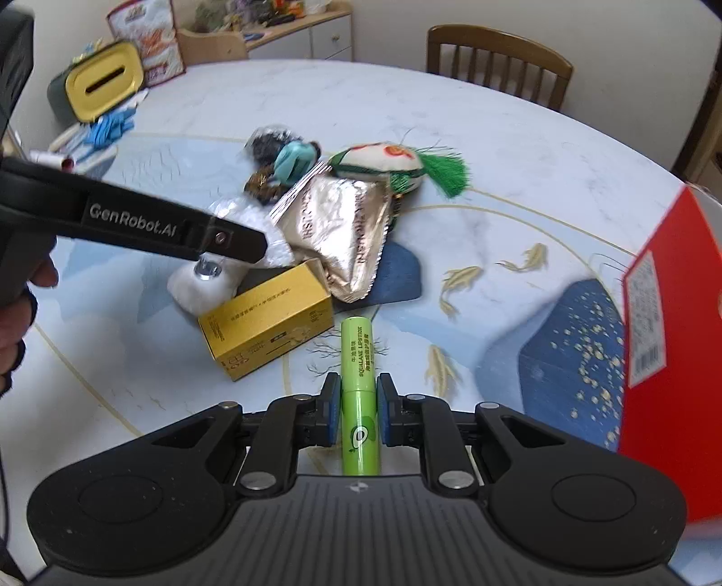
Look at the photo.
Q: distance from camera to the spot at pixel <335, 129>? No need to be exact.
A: about 342 mm
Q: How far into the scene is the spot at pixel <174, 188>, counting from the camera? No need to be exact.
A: about 294 mm
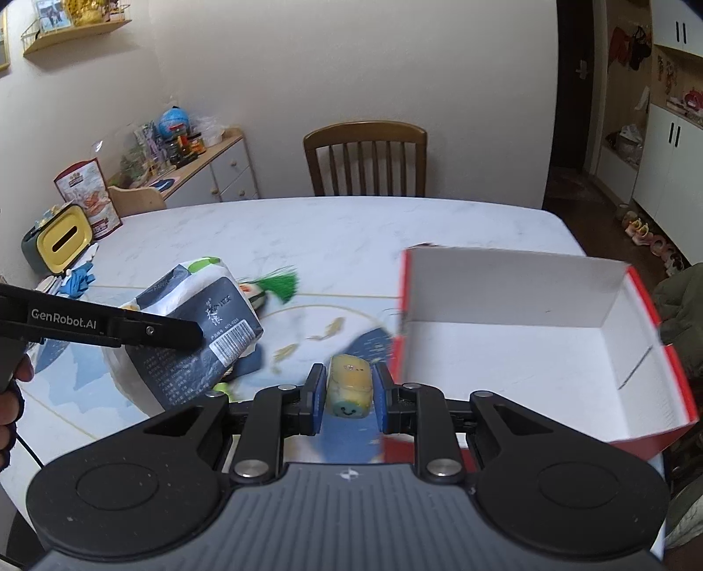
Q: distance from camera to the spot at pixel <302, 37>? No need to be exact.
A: about 936 mm
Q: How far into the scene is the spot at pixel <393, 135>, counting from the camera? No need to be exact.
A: about 1061 mm
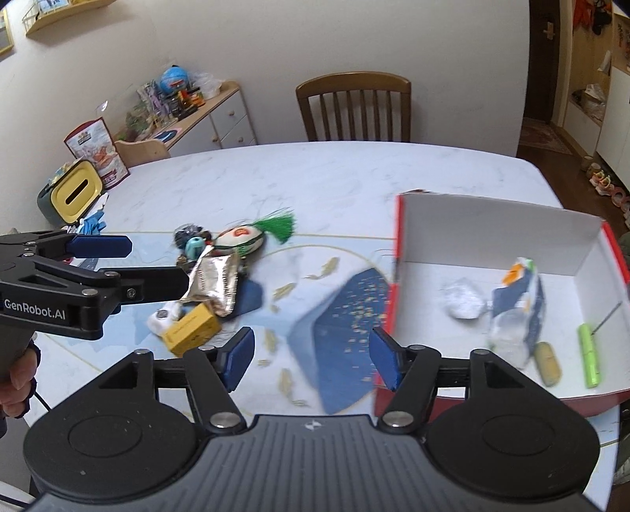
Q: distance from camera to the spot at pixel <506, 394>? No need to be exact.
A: about 57 mm
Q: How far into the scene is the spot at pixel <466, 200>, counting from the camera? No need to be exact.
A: about 281 mm
